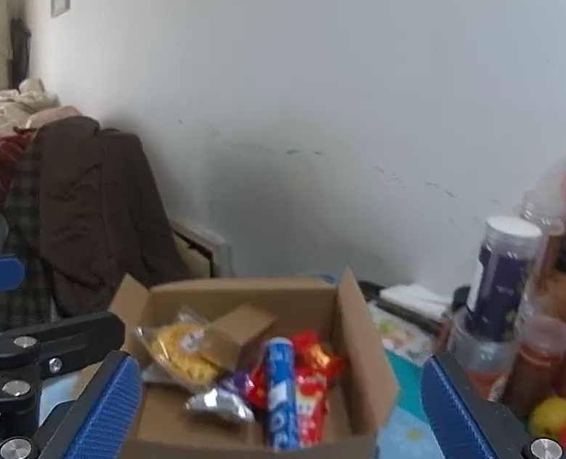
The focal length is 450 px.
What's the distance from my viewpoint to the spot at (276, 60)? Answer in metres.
0.841 metres, roughly.

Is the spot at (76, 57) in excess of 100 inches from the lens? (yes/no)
no

